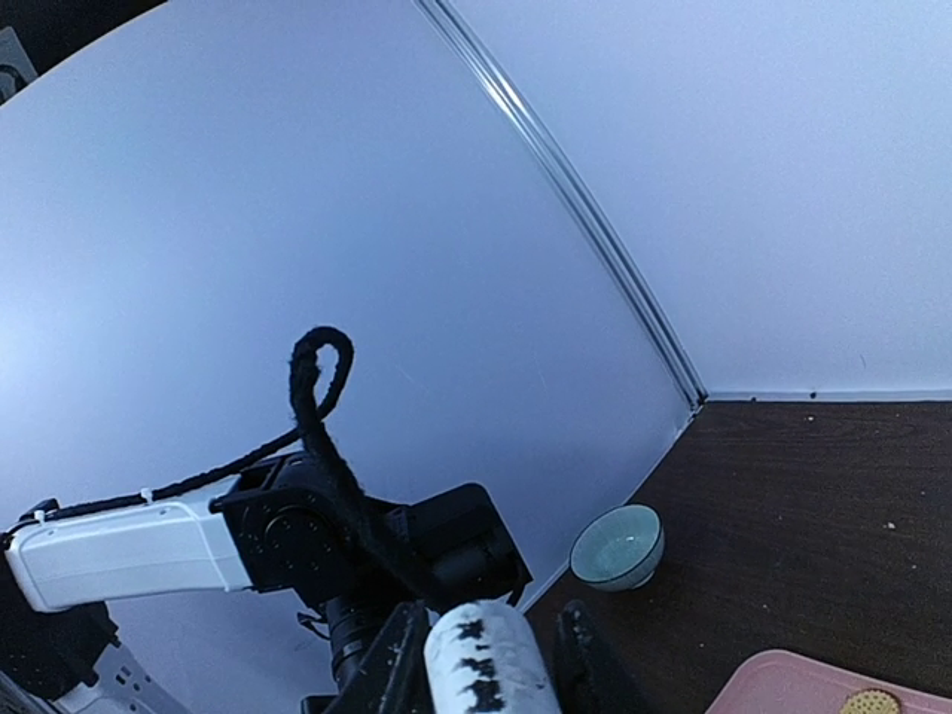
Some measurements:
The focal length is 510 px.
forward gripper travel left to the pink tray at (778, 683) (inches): 4.1
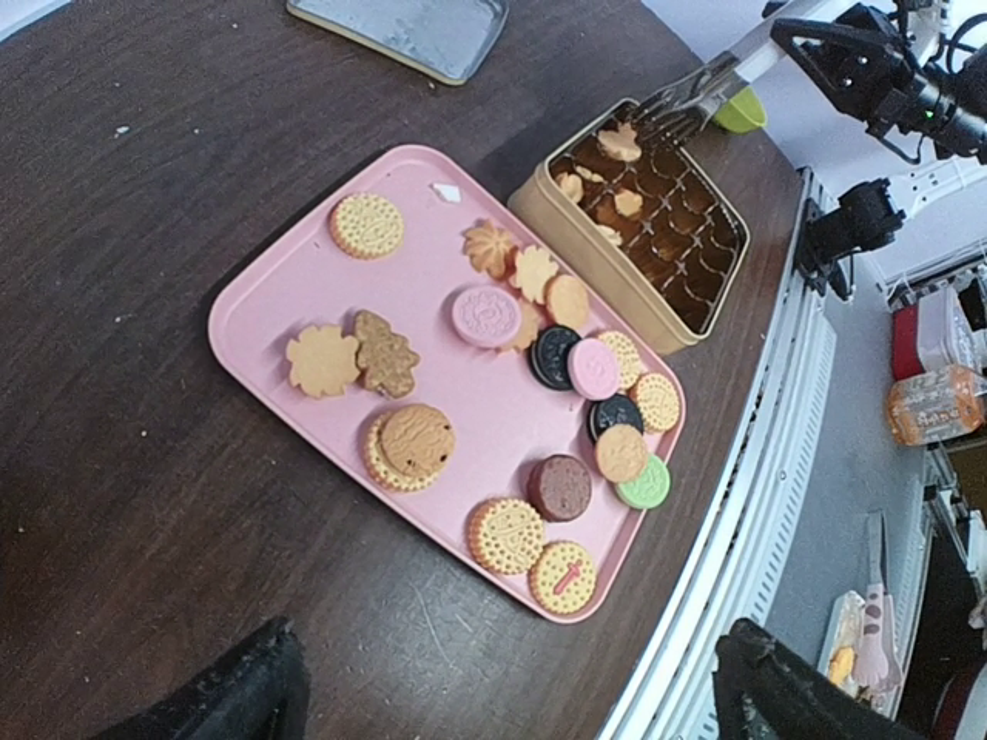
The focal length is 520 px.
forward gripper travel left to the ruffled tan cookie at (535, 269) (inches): 11.9
